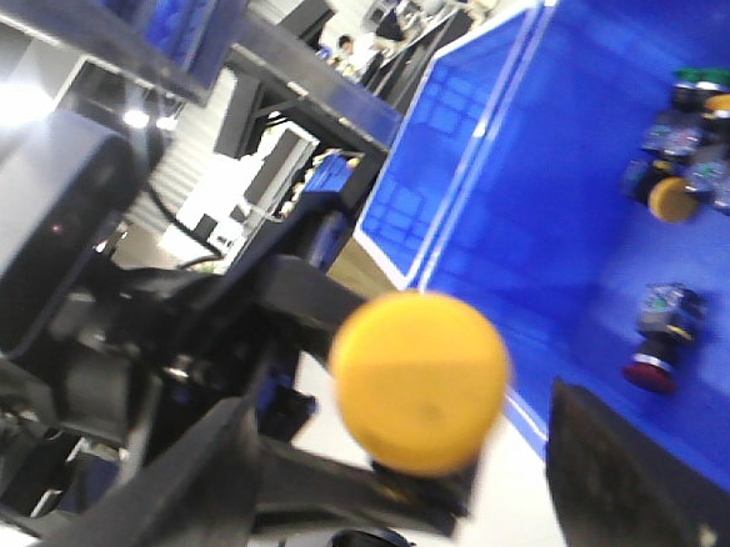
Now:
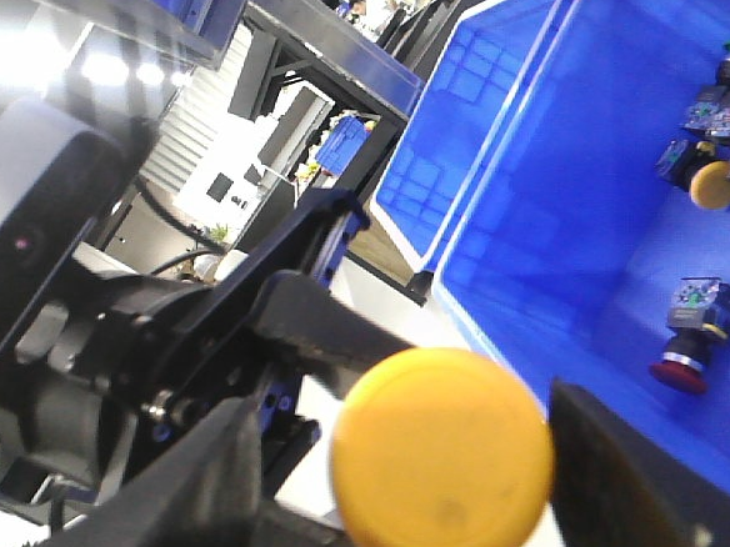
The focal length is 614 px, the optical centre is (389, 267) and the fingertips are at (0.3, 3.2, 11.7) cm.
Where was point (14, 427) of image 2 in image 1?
[47, 397]
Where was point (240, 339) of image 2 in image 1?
[247, 314]
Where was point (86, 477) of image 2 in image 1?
[115, 436]
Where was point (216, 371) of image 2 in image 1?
[228, 343]
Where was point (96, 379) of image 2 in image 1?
[127, 345]
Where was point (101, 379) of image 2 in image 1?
[131, 345]
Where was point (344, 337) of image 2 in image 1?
[338, 308]
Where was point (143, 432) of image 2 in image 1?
[166, 393]
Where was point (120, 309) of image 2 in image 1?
[143, 288]
